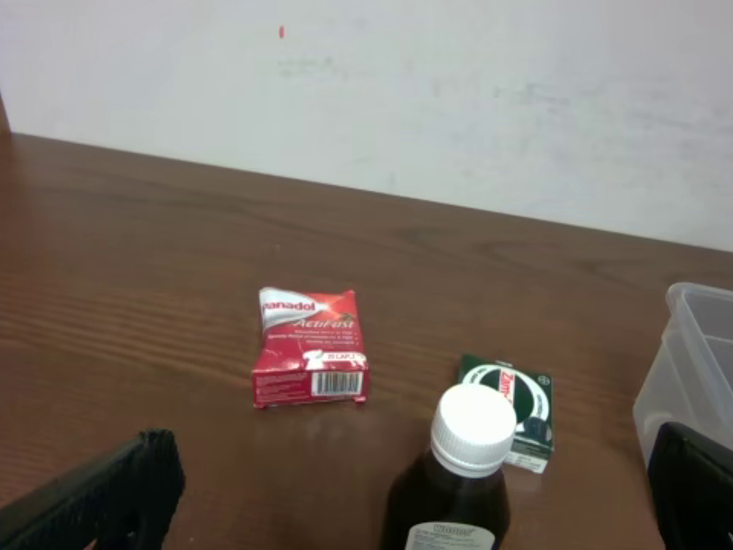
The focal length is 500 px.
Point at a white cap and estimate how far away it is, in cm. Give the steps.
Pixel: (472, 430)
Edges: (461, 475), (483, 386)
Span in pixels = √((483 - 461)² + (475 - 386)²) = 92 px
True span ≈ 3.3 cm
Distance = focal length × true span / span in pixels = 500 × 3.3 / 92 = 17.9 cm
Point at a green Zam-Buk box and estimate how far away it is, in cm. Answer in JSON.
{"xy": [527, 388], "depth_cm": 31.6}
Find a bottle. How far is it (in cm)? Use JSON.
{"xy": [449, 498], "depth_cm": 18.6}
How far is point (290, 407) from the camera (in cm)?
31.4
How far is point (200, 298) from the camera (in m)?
0.397
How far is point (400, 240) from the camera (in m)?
0.526
